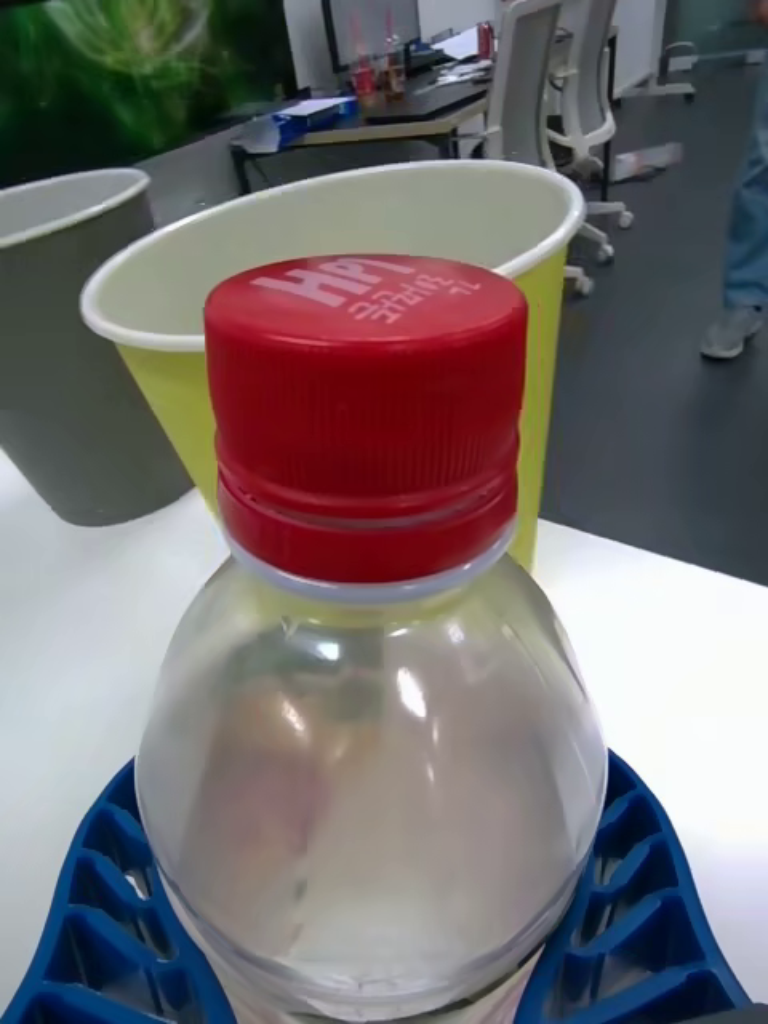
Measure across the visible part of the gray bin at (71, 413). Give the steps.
True size ≈ 28.9 cm
Edge pixels: (55, 178), (103, 523)
Size in the image = √((103 - 55)² + (523 - 178)²) = 348 px
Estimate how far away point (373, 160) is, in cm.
266.7
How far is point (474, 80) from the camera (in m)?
2.082
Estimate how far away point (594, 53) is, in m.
2.323
